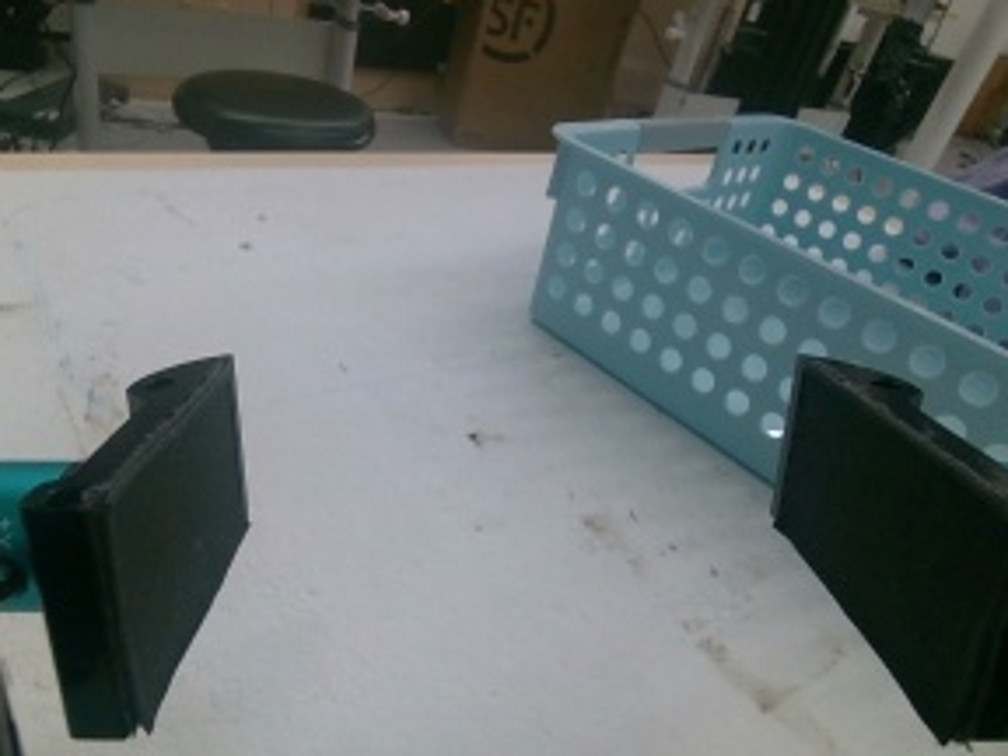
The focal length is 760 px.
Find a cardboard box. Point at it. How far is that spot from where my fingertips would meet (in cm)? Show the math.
Where the fingertips would meet: at (509, 445), depth ≈ 11.4 cm
Cardboard box: at (540, 22), depth ≈ 243.0 cm
Ahead = object depth - fingertip depth = 243.0 - 11.4 = 231.6 cm
Right of the fingertips ≈ 29.8 cm
Down from the fingertips ≈ -120.3 cm
Straight-line distance = sqrt(ahead^2 + right^2 + down^2) = sqrt(231.6^2 + 29.8^2 + (-120.3)^2) = 262.7 cm
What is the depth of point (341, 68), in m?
1.829
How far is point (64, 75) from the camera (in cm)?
221.7
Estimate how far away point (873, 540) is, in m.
0.085
